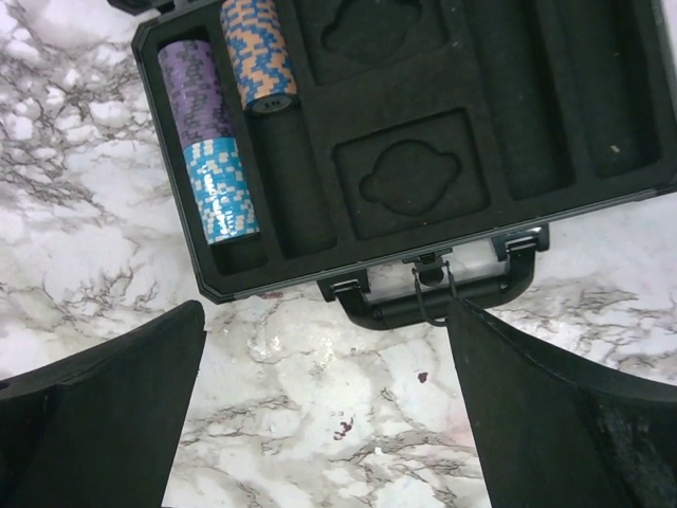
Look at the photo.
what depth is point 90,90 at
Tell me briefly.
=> Roughly 36.0 cm.
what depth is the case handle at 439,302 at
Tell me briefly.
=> Roughly 30.6 cm.
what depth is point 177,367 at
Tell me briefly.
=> Roughly 12.3 cm.
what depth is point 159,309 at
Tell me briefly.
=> Roughly 37.1 cm.
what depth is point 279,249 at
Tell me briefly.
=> Roughly 29.2 cm.
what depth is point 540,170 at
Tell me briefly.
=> Roughly 27.7 cm.
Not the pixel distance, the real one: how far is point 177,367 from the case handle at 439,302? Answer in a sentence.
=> The distance is about 21.9 cm.
